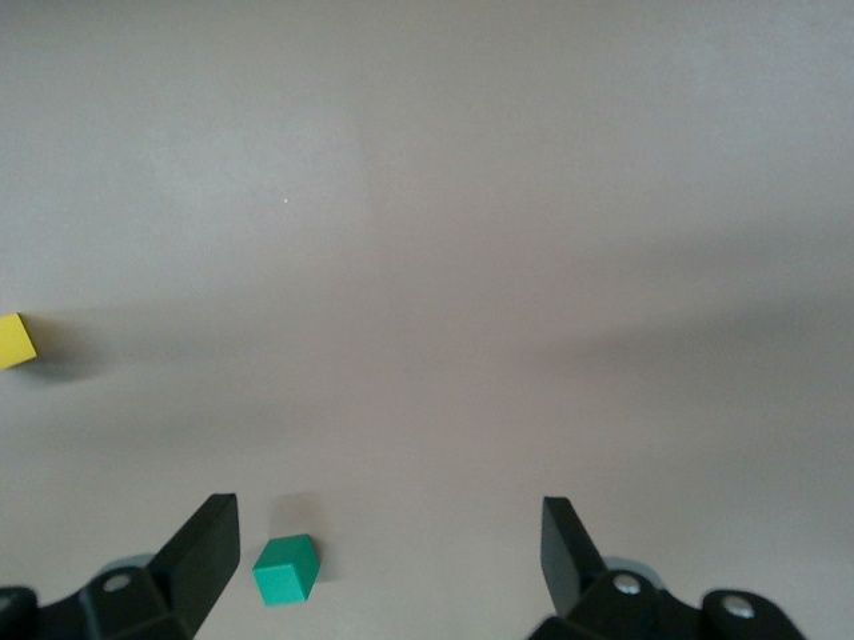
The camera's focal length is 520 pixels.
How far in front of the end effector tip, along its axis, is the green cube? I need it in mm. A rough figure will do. 349 millimetres
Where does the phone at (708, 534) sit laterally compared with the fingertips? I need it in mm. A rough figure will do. I don't see any phone in this image.
